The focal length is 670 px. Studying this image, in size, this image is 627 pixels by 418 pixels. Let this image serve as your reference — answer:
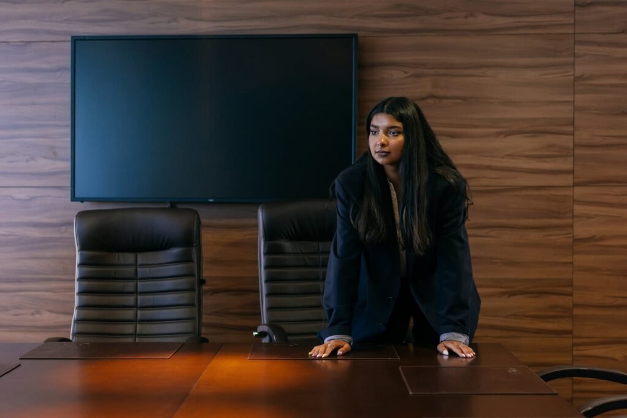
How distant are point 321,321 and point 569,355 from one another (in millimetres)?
1575

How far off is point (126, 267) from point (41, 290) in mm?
1007

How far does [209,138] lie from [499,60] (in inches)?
67.1

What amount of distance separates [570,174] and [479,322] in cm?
100

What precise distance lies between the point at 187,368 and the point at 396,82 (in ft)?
7.47

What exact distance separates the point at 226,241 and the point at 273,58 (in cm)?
108

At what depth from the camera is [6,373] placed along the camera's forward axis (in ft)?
6.85

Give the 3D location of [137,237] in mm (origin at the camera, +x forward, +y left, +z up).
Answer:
(3232, 849, -137)

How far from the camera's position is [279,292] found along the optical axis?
329 cm

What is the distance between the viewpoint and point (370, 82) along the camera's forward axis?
384 centimetres

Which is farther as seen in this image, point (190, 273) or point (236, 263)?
point (236, 263)

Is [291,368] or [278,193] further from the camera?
[278,193]

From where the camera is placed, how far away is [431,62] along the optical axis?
381 centimetres

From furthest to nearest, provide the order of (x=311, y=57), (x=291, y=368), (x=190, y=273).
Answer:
(x=311, y=57) > (x=190, y=273) > (x=291, y=368)

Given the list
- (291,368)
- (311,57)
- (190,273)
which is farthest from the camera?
(311,57)

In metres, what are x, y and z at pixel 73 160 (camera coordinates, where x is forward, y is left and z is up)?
(3.82, 1.37, 0.27)

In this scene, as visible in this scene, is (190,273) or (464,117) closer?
(190,273)

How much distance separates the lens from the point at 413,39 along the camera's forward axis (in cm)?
381

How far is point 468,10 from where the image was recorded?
149 inches

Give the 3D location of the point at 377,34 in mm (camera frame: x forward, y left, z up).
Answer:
(3820, -365, 993)

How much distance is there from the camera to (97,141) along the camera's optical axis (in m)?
3.82

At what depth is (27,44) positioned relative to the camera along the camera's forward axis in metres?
3.87

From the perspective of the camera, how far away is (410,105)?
96.0 inches
